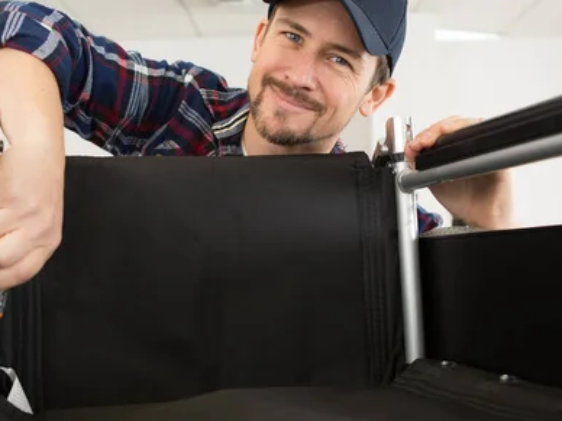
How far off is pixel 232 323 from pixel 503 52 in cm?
392

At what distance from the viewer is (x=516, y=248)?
766 millimetres

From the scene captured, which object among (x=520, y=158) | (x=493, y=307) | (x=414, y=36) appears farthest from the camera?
(x=414, y=36)

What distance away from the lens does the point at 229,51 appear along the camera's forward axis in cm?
423

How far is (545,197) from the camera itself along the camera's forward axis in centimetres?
434

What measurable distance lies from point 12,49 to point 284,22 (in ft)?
1.49

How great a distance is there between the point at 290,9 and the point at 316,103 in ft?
0.52

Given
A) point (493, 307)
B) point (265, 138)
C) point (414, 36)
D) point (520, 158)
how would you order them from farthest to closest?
point (414, 36) > point (265, 138) > point (493, 307) > point (520, 158)

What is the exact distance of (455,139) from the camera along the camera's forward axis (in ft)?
2.44

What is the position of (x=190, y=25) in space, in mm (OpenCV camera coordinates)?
(-520, -1065, 3986)

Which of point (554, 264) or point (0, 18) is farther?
point (0, 18)

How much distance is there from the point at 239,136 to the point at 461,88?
3401 millimetres

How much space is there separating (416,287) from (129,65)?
565 millimetres

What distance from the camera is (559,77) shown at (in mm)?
4365

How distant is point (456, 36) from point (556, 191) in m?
1.14

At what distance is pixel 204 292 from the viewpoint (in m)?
0.88

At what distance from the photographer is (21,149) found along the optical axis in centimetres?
59

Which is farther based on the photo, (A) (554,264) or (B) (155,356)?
(B) (155,356)

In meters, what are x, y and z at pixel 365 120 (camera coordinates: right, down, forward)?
(0.49, -0.52, 4.06)

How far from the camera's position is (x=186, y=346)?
0.87 meters

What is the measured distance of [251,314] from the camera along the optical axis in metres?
0.89

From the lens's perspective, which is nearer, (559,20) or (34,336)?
(34,336)

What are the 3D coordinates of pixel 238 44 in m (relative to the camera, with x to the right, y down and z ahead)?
(-0.26, -1.01, 4.24)
